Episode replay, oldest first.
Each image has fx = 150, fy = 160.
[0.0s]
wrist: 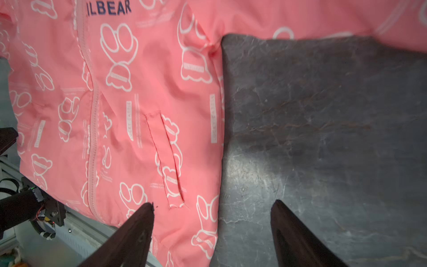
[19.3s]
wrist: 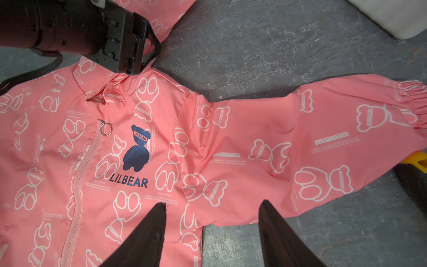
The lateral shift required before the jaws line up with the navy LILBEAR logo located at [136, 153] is 0.118 m left.
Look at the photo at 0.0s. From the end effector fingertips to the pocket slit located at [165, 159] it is 0.086 m.
